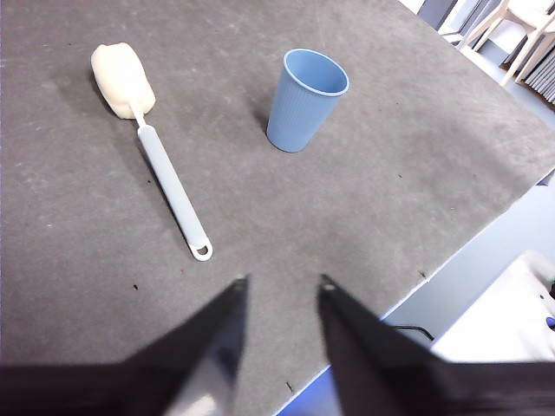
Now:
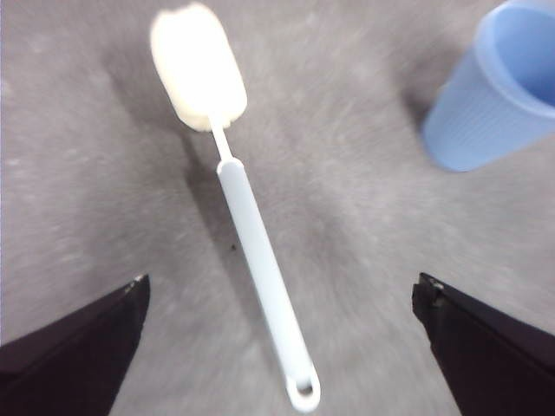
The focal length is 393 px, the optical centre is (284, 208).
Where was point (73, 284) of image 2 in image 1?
[33, 196]
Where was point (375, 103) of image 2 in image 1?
[237, 115]
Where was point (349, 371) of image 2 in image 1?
[230, 245]
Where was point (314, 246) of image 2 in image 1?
[204, 182]
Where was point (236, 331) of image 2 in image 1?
[154, 224]
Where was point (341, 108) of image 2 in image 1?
[216, 115]
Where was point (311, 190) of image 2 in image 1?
[200, 154]
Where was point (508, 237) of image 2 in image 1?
[320, 184]
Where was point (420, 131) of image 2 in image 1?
[265, 131]
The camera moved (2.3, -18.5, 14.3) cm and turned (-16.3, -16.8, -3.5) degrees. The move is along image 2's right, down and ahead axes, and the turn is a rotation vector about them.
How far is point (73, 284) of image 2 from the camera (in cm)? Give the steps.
In image 1: (33, 196)
Lens distortion: small
With the camera's turn undone = (33, 196) rotated by (16.3, 16.8, 3.5) degrees = (169, 77)
Shift in y = 77 - 284 = -207 px
Pixels from centre = 77 - 208 = -131 px
Depth = (focal length * move down - pixels from centre * move ahead) / shift = (393 * (-18.5) - (-131) * 14.3) / (-207) = (-7270.5 - (-1873.3)) / (-207) = -5397.2 / (-207) = 26.1 cm
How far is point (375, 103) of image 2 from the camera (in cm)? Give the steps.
In image 1: (237, 115)
Lens distortion: small
With the camera's turn undone = (237, 115) rotated by (16.3, 16.8, 3.5) degrees = (366, -17)
Shift in y = -17 - 103 = -120 px
Pixels from centre = -17 - 208 = -225 px
Depth = (focal length * move down - pixels from centre * move ahead) / shift = (393 * (-18.5) - (-225) * 14.3) / (-120) = (-7270.5 - (-3217.5)) / (-120) = -4053 / (-120) = 33.8 cm
